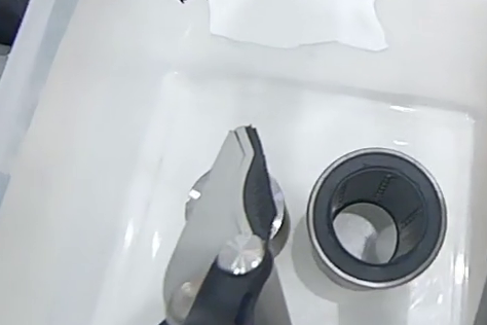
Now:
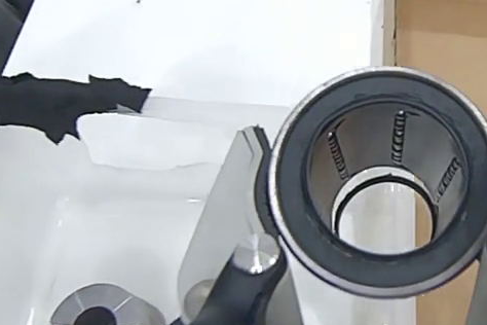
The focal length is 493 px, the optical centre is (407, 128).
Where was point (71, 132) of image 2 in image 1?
out of view
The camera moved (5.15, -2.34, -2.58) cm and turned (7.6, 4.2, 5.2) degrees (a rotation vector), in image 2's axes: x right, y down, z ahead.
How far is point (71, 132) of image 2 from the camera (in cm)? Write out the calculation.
Match in image 1: out of view, so can't triangulate
Depth ~ 21.7 cm
